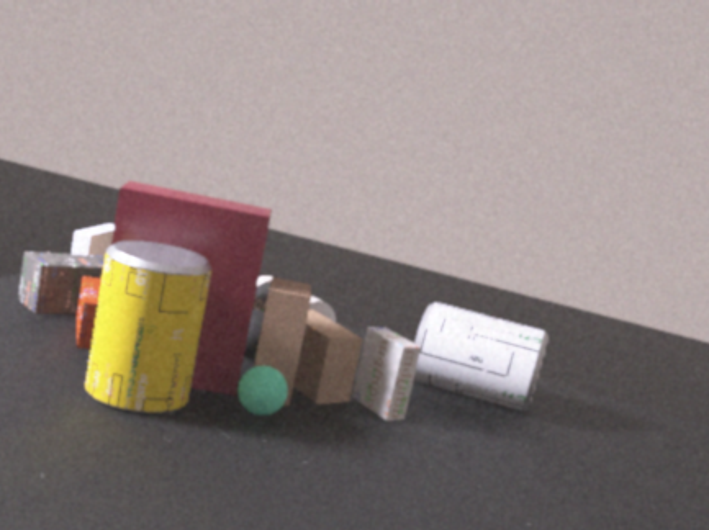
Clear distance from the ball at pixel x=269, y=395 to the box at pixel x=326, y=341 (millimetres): 45 millimetres
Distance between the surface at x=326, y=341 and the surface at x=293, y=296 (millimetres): 53 millimetres
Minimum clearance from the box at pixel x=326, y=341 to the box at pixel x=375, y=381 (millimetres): 10 millimetres
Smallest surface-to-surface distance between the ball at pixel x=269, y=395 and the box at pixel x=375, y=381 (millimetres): 87 millimetres
